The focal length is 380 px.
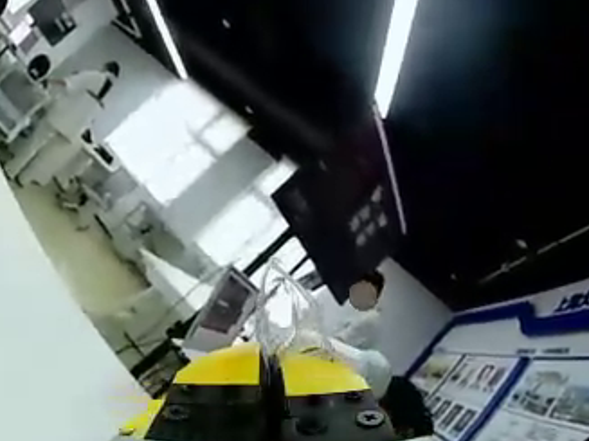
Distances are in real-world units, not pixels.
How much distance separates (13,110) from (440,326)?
5.200 m

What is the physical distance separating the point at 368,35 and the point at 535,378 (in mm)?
2640

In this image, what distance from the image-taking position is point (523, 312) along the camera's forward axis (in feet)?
9.008

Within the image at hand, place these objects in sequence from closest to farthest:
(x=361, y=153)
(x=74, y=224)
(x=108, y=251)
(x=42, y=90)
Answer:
1. (x=361, y=153)
2. (x=42, y=90)
3. (x=74, y=224)
4. (x=108, y=251)

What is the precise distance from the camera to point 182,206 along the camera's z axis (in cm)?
502.5

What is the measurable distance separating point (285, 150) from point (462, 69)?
3353 mm

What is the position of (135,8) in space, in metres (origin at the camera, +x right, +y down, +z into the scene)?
(-2.495, -3.303, 4.964)

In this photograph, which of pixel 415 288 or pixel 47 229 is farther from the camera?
pixel 415 288

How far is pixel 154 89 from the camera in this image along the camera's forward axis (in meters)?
5.440

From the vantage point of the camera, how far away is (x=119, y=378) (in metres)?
0.688

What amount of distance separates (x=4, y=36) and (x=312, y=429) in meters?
3.883

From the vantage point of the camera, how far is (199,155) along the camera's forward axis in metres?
5.241

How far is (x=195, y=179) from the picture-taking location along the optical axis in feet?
16.901

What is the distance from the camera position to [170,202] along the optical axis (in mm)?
4996

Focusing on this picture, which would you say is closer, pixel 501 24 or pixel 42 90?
pixel 501 24

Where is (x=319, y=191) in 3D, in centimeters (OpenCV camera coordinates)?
(6.0, -6.8, 90.5)

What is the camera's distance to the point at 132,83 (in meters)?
5.419

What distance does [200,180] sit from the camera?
516.0 cm

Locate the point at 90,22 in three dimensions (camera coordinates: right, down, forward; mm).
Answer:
(-3409, -3237, 5094)

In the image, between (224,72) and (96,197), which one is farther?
(224,72)

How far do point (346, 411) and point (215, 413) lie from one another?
27 mm

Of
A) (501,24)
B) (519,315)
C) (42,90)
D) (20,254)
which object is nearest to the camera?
(20,254)

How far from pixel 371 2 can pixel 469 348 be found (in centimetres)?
312.5
